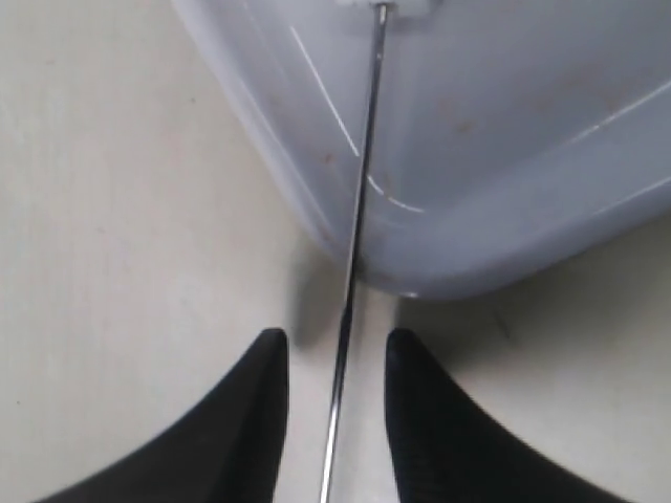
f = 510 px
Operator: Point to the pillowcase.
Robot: I can't find the pillowcase in this picture.
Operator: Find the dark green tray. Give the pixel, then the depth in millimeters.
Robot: I can't answer that: there isn't a dark green tray in the photo.
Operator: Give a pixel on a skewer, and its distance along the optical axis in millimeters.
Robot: (351, 262), 115 mm
